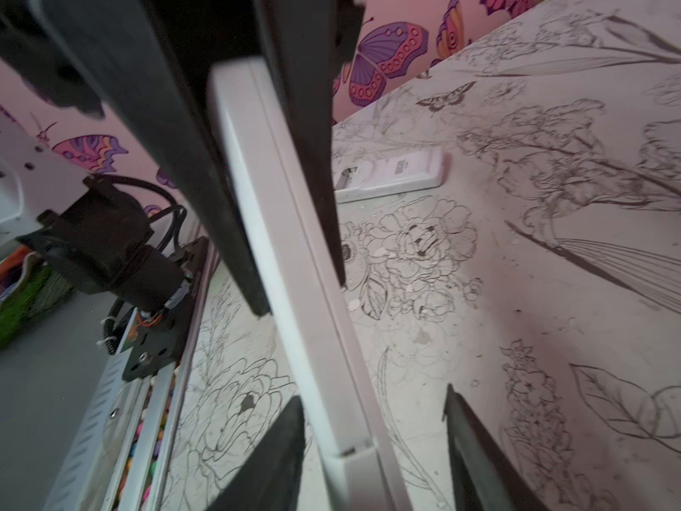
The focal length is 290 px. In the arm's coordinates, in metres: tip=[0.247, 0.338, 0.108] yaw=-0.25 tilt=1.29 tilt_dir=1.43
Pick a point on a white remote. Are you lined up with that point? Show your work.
White remote: pixel (413, 171)
Going straight down, the gripper lands at: (370, 413)
Offset right in the image ≈ 0.022 m
Offset up in the image ≈ 0.252 m
Image right, in the arm's axes = (cos(yaw), sin(yaw)) = (cos(-0.25), sin(-0.25)) = (0.969, -0.247)
Image up, in the arm's axes = (-sin(yaw), cos(yaw)) = (0.247, 0.969)
Move = offset right × image right + offset up × image up = 0.022 × (0.969, -0.247) + 0.252 × (0.247, 0.969) = (0.084, 0.239) m
Target = tip + move = (0.247, 0.338) + (0.084, 0.239) = (0.331, 0.577) m
Distance to move = √(0.084² + 0.239²) = 0.253 m
Lined up (within 0.02 m)? 0.253 ≥ 0.02, so no
